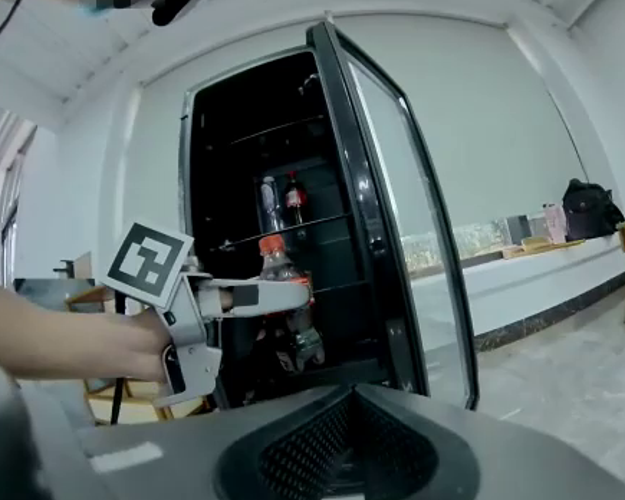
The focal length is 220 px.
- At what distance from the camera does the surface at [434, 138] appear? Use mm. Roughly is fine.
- 1085 mm from the camera.
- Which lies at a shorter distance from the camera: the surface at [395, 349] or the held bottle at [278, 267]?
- the held bottle at [278, 267]
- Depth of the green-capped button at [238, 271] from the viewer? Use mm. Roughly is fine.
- I can't tell, because I don't see any green-capped button.
